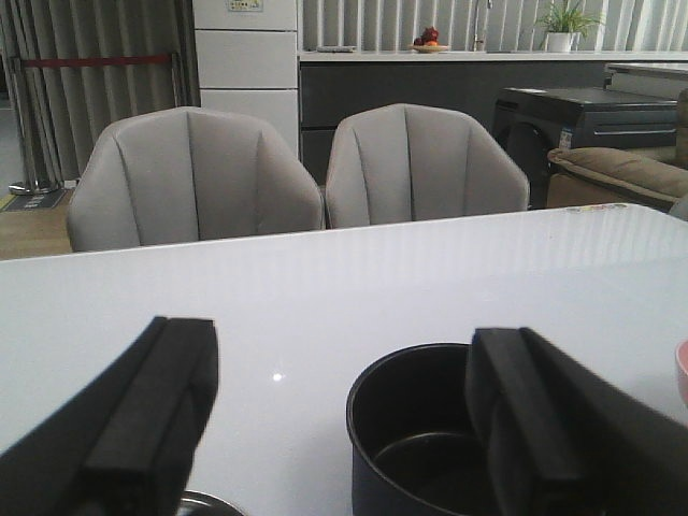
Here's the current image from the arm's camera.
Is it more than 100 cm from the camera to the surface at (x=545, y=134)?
Yes.
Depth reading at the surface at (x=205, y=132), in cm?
112.5 cm.
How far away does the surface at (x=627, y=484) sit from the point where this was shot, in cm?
7.0 cm.
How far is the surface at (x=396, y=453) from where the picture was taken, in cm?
43.5 cm.
